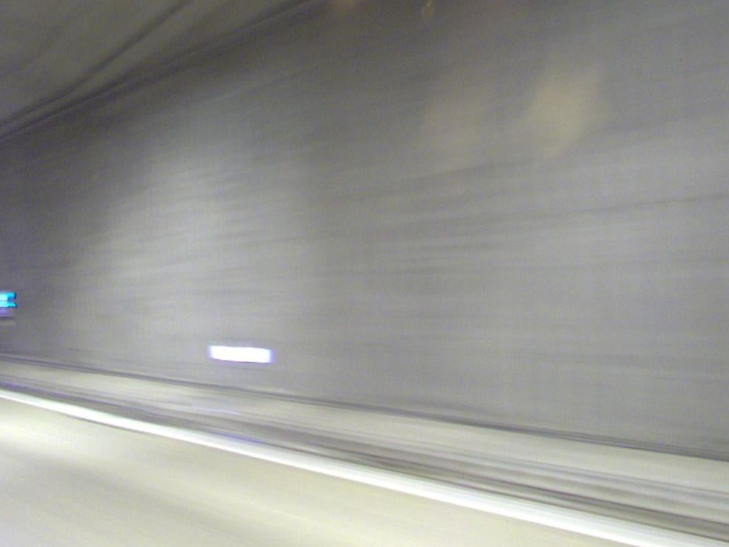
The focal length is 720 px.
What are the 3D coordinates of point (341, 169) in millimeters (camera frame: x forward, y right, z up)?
(8544, -249, 1184)

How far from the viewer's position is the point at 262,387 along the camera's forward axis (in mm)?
9796

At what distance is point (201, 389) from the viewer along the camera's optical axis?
10.8 meters

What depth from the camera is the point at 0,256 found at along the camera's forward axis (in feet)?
55.5

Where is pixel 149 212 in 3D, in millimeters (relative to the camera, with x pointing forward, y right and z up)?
(11891, -3412, 950)

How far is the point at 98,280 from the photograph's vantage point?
13.3 meters

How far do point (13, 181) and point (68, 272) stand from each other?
3.42 m

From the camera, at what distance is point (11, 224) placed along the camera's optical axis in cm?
1638

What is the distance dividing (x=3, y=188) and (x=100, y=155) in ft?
16.3

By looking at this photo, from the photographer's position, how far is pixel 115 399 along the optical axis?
10911mm

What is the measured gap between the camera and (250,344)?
10.00 meters

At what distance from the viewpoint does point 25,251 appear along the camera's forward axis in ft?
51.5

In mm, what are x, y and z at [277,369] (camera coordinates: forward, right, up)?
(9541, -1122, -1233)

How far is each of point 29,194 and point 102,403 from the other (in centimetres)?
657

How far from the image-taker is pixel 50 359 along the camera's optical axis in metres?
14.9
